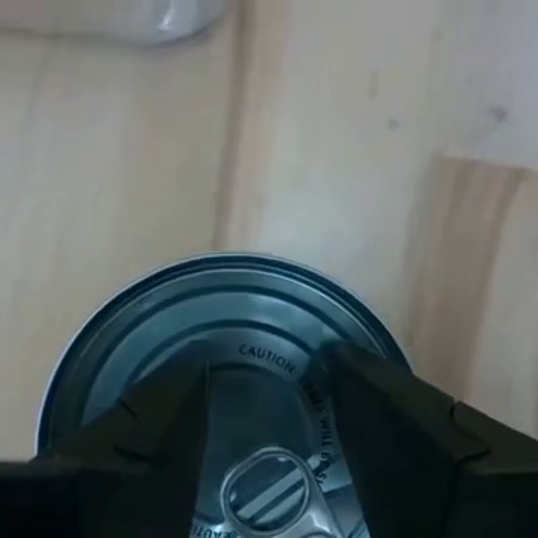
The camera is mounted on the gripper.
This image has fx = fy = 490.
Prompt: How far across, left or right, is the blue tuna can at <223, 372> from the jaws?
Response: 1.1 centimetres to the left

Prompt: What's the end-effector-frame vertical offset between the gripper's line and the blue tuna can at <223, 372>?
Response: 0.5 centimetres down

